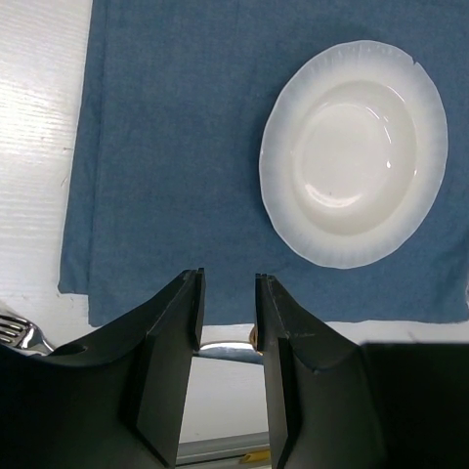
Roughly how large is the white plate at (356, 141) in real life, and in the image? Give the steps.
True span ≈ 20.6 cm
Edges: (336, 267), (371, 41)
Span in pixels = √((371 − 336)² + (267 − 41)²) = 229 px
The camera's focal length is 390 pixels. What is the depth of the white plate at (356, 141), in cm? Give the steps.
Depth = focal length × true span ÷ span in pixels = 390 × 20.6 ÷ 229 = 35.1 cm
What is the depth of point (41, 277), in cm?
32.0
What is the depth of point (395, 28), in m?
0.372
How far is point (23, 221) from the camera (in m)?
0.304
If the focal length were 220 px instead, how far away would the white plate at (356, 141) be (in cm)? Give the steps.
Depth = focal length × true span ÷ span in pixels = 220 × 20.6 ÷ 229 = 19.8 cm
